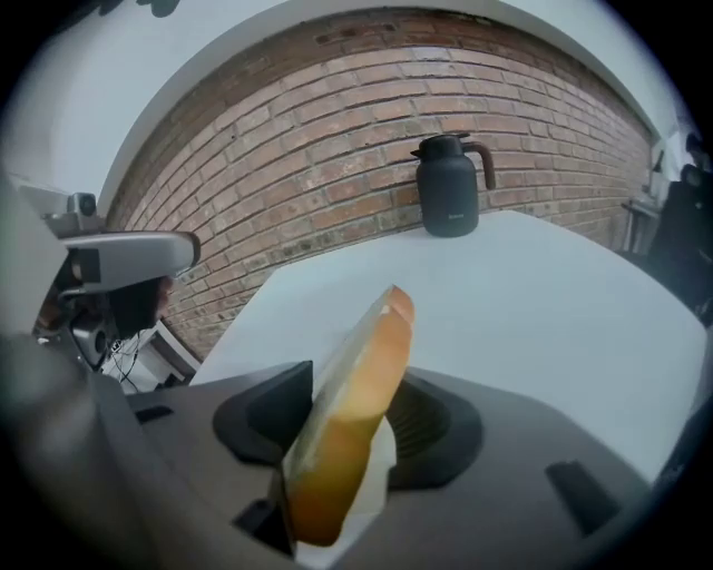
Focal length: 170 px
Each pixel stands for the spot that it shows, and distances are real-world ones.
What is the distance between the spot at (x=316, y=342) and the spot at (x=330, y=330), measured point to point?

24 mm

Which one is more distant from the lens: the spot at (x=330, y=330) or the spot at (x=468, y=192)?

the spot at (x=468, y=192)

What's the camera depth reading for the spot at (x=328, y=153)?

366 mm

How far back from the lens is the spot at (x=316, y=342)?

209 mm

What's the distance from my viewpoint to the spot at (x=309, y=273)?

410 mm

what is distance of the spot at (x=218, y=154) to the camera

342 mm

